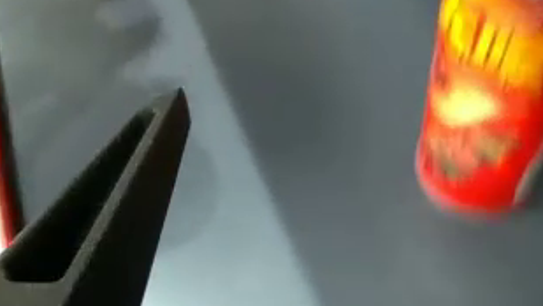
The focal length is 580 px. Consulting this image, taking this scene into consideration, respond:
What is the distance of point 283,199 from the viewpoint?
31.8 cm

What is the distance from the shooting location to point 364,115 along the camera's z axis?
0.34m

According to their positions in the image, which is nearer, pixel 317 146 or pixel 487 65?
pixel 487 65

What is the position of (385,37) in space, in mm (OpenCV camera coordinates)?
(76, -76, 369)

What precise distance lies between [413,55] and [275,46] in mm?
90

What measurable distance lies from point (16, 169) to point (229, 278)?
13.9 cm

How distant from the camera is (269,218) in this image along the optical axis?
1.025ft

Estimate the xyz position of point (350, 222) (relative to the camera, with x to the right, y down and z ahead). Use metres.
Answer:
(0.043, 0.037, 0.305)

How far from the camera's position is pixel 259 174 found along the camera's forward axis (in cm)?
32.8

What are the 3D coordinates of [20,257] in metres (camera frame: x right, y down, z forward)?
(-0.034, 0.014, 0.087)

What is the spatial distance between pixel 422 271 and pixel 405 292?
0.01m

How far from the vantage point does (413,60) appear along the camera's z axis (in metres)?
0.36

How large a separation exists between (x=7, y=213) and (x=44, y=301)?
0.27m

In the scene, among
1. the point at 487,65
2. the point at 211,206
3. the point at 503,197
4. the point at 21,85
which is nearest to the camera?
the point at 487,65

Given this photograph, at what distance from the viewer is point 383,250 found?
0.29 meters

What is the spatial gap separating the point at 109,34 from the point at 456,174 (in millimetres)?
246

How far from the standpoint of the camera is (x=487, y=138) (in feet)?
0.78

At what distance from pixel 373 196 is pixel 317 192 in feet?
0.10

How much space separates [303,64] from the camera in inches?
14.39

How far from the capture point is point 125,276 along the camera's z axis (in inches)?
3.78

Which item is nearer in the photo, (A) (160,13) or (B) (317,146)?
(B) (317,146)

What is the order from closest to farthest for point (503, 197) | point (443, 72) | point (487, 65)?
point (487, 65)
point (443, 72)
point (503, 197)

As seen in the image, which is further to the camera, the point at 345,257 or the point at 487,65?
the point at 345,257
